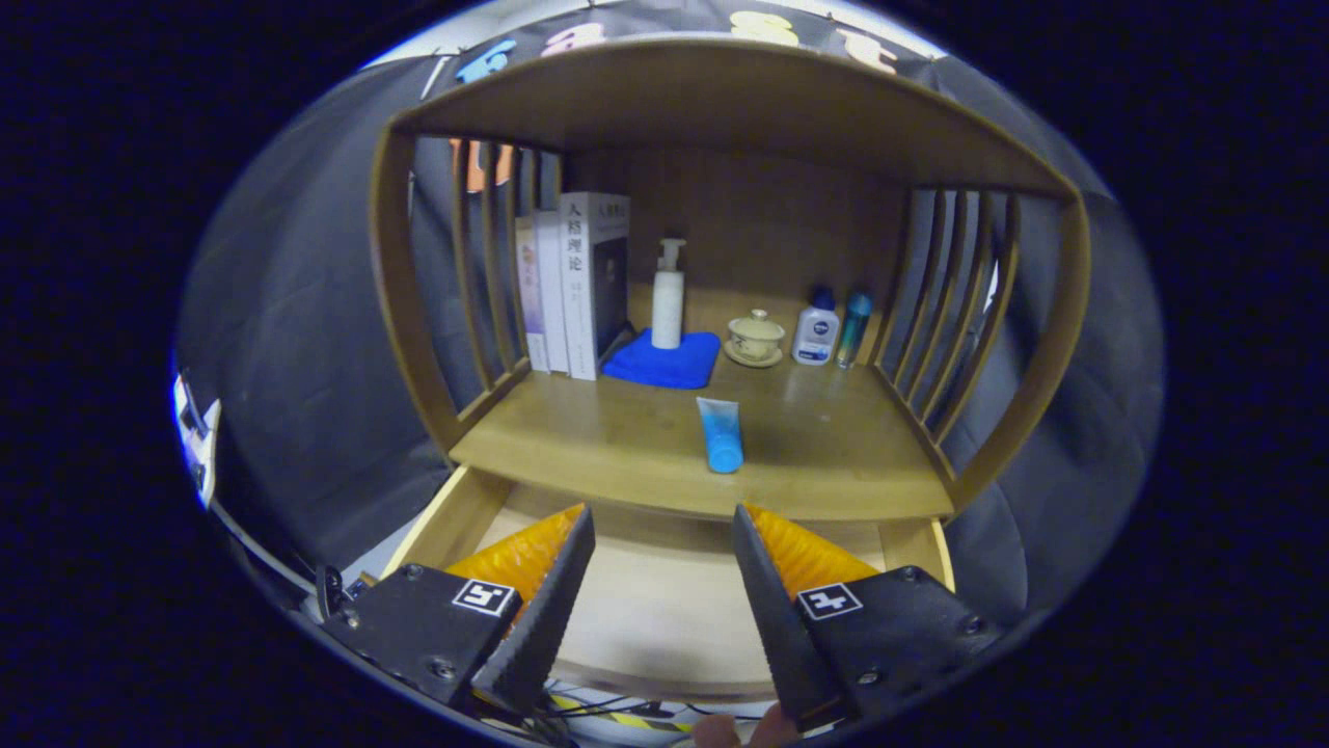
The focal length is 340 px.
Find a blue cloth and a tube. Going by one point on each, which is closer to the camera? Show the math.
Blue cloth: pixel (676, 370), depth ≈ 43.2 cm
Tube: pixel (717, 408), depth ≈ 37.1 cm
Comparison: 37.1 < 43.2
Answer: tube
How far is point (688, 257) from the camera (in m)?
0.47
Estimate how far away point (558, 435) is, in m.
0.33
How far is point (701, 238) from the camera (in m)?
0.45
